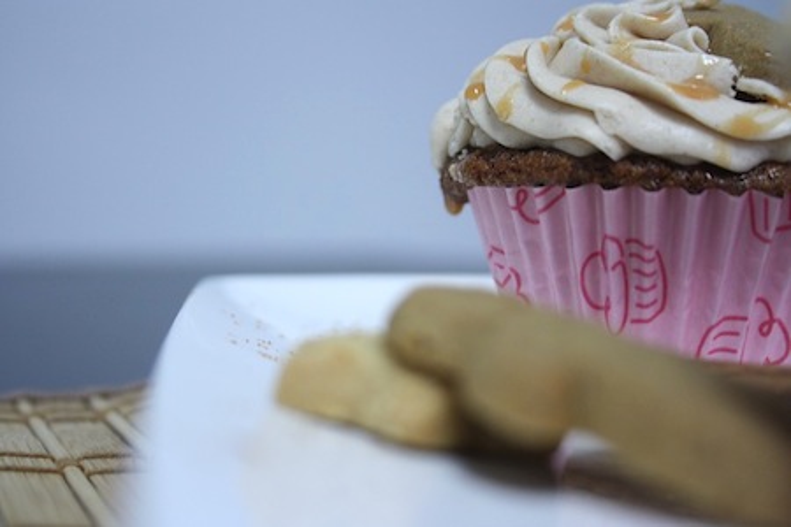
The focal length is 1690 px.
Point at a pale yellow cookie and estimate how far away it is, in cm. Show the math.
Pixel: (370, 392)
Opposite edges: (289, 360), (464, 427)
Size in the image = sqrt((464 - 289)**2 + (427 - 360)**2) = 187 px
Physical size ~ 3.0 cm
Distance = focal length * physical size / size in the image = 1690 * 3.0 / 187 = 27.1 cm
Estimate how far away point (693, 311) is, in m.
0.397
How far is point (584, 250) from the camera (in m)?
0.398
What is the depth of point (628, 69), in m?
0.366
